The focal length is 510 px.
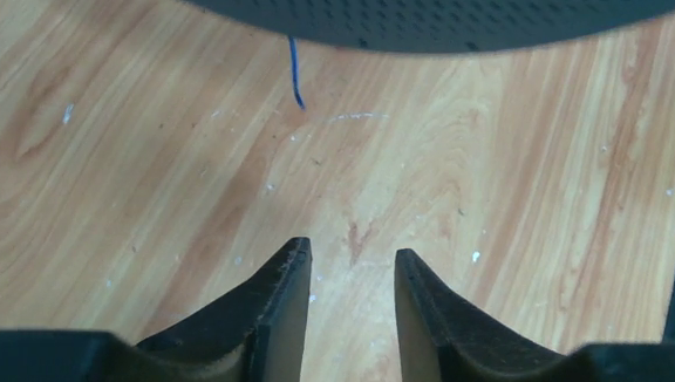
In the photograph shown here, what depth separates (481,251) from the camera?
0.28 metres

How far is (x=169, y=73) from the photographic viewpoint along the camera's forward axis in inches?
10.05

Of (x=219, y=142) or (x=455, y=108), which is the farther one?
(x=455, y=108)

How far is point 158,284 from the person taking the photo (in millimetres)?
229

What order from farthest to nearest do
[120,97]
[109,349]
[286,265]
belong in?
[120,97], [286,265], [109,349]

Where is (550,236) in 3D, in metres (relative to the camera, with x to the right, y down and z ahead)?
(0.128, 0.027, 0.300)

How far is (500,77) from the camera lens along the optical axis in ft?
1.04

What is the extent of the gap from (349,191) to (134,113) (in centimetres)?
11.3

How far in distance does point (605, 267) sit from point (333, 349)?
0.18 meters

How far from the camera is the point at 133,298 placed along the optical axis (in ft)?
0.74

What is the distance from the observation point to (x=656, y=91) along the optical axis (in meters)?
0.36

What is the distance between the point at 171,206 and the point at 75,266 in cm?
4.7

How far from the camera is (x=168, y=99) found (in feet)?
0.83

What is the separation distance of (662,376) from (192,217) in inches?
8.94

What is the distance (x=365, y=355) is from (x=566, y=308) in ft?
0.42

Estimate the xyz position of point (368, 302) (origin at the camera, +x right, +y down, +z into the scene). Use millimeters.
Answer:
(16, 57, 256)

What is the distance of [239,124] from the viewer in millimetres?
260

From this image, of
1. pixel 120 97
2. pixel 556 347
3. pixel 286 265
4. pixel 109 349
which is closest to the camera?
pixel 109 349

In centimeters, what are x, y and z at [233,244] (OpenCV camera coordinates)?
(-4.9, 2.5, 24.3)

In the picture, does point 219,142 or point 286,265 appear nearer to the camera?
point 286,265

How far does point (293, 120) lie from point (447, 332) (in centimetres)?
20.0

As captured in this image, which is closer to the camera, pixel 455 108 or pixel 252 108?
pixel 252 108

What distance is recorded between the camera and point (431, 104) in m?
0.30
